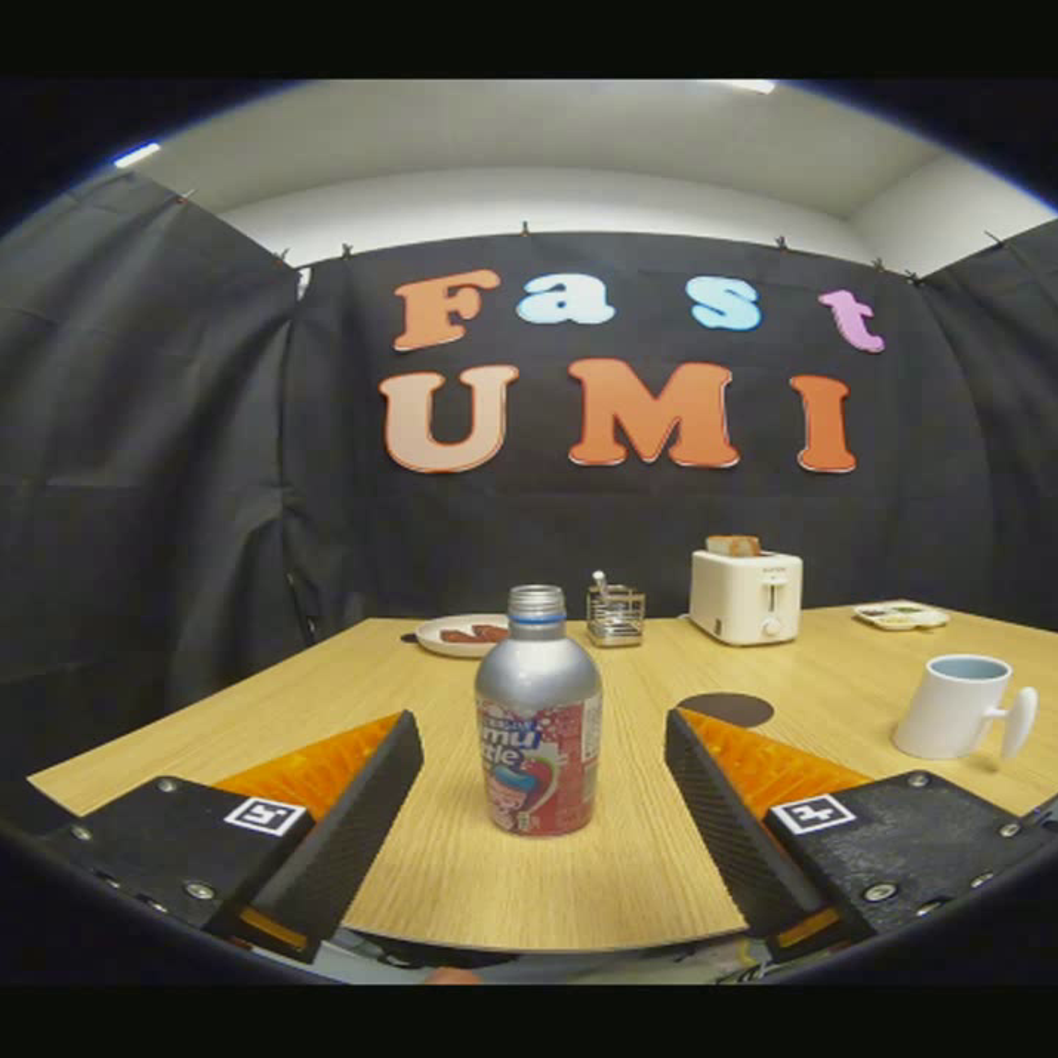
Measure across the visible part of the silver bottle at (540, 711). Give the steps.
True span ≈ 6.3 cm
Opposite edges: (477, 711), (601, 711)
Apparent span = 601 − 477 = 124 px
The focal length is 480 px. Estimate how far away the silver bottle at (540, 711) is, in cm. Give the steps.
Depth = focal length × true span ÷ apparent span = 480 × 6.3 ÷ 124 = 24.4 cm
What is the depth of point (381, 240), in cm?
98.9
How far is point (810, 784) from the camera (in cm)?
8.7
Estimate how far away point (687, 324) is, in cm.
89.4
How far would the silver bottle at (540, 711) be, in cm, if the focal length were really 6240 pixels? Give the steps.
Depth = focal length × true span ÷ apparent span = 6240 × 6.3 ÷ 124 = 317.0 cm
